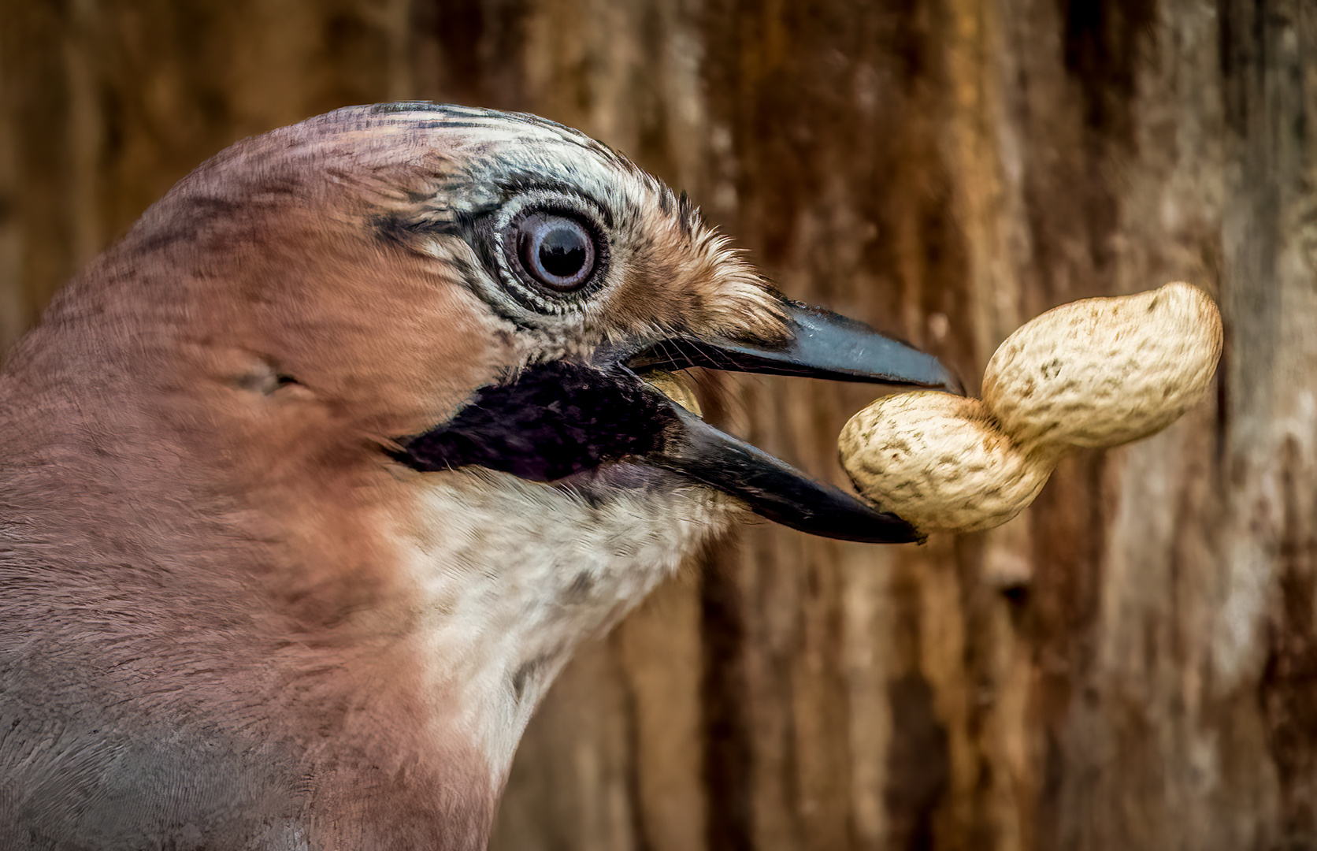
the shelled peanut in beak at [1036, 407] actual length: 3.5 centimeters
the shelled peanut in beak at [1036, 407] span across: 1.1 centimeters
